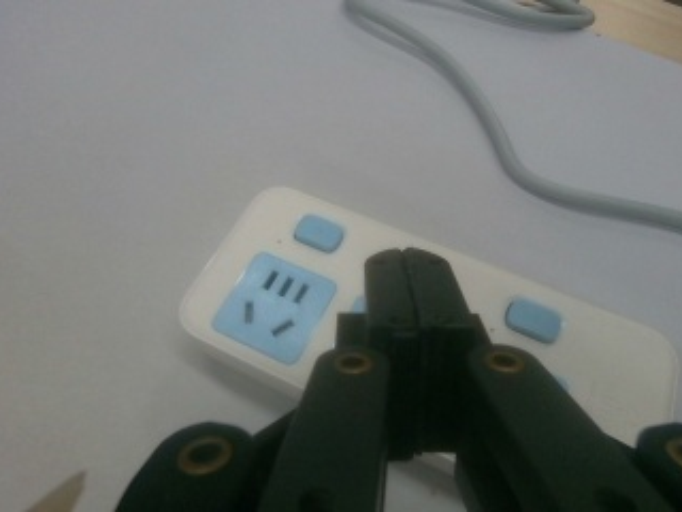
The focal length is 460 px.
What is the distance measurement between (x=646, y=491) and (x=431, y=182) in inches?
7.48

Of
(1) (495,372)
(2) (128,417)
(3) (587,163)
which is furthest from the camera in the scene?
(3) (587,163)

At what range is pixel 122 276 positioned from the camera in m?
0.206

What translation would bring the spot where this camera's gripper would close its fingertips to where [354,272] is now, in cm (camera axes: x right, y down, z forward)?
(-0.9, -0.1, 5.8)

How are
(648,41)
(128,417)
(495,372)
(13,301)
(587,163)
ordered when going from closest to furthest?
(495,372), (128,417), (13,301), (587,163), (648,41)

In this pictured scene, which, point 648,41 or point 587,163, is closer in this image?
point 587,163

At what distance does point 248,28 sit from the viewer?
0.936 feet

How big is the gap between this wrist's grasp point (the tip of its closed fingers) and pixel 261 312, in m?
0.068

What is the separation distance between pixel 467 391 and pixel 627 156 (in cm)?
21.5

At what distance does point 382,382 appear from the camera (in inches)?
2.66

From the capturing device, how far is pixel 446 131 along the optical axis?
0.241 meters

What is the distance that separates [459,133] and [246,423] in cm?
17.3

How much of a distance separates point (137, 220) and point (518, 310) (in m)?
0.172

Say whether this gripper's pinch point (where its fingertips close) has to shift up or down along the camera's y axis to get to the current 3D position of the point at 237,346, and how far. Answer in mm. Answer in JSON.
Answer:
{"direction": "down", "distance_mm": 24}

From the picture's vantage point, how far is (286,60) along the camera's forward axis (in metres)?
0.270

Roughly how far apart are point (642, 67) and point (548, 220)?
0.134 m

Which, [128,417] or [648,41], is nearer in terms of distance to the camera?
[128,417]

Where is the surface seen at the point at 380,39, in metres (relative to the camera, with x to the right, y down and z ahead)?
(0.024, -0.130, 0.278)

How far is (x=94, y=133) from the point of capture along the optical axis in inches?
9.71

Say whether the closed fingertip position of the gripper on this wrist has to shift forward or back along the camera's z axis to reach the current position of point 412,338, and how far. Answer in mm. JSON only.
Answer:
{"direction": "back", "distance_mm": 31}

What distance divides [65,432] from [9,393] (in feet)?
0.095

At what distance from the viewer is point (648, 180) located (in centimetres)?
22.2

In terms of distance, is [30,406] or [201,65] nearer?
[30,406]

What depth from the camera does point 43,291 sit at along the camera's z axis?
0.203m

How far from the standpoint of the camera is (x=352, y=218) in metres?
0.182

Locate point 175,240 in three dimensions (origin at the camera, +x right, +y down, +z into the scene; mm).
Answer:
(-75, -7, 214)

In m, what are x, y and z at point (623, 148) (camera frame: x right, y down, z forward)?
(0.147, -0.056, 0.233)
